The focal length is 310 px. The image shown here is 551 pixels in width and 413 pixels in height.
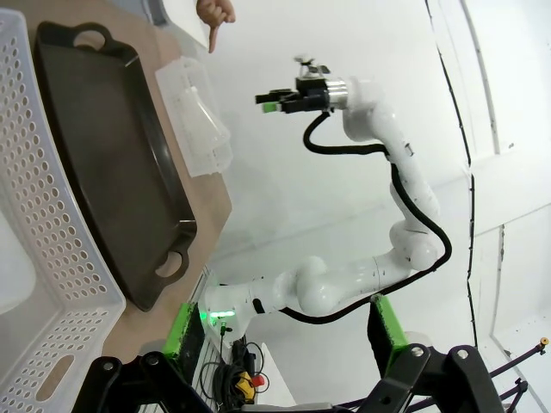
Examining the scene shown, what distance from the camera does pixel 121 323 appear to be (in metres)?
0.379

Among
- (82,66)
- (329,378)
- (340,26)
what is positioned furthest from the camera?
(329,378)

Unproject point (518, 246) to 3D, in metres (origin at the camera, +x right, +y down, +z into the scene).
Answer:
(1.445, 0.192, 1.391)

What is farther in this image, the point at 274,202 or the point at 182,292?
the point at 274,202

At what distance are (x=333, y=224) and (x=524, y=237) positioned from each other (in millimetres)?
1175

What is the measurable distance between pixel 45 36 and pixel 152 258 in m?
0.383

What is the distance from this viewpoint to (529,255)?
4.605 ft

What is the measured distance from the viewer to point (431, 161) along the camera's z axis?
1298mm

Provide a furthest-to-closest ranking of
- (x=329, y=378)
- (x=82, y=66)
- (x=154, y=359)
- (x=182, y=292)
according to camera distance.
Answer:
(x=329, y=378) → (x=182, y=292) → (x=82, y=66) → (x=154, y=359)

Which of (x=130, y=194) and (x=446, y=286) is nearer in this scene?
(x=130, y=194)

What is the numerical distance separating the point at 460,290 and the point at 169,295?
162.9cm

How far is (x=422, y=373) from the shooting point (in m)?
0.081

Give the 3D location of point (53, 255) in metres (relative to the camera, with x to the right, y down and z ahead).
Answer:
(-0.209, 0.041, 0.252)

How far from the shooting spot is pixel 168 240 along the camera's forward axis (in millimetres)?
567

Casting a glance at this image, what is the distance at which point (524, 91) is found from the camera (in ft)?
3.628

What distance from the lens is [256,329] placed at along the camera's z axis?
60.56 inches

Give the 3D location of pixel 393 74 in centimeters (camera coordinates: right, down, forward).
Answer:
(54.1, -60.5, 119.7)

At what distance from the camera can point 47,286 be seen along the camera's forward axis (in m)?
0.261

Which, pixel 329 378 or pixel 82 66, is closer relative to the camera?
pixel 82 66

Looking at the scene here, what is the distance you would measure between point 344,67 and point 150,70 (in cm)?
89.8

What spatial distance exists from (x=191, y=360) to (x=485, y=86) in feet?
5.297

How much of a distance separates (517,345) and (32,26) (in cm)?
278.3

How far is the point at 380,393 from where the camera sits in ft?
0.231
